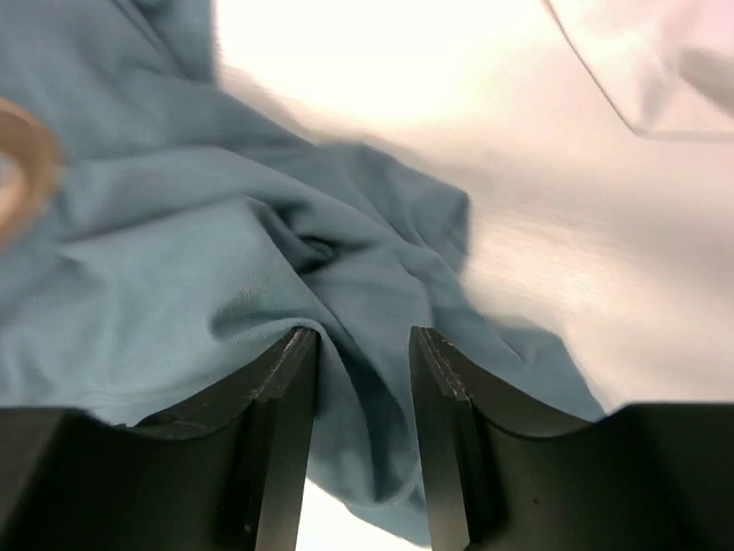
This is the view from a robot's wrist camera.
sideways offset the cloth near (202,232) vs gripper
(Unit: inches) left: 2.3
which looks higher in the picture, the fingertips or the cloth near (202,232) the cloth near (202,232)
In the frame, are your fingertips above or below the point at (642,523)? above
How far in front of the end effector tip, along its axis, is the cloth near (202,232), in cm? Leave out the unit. 3.5
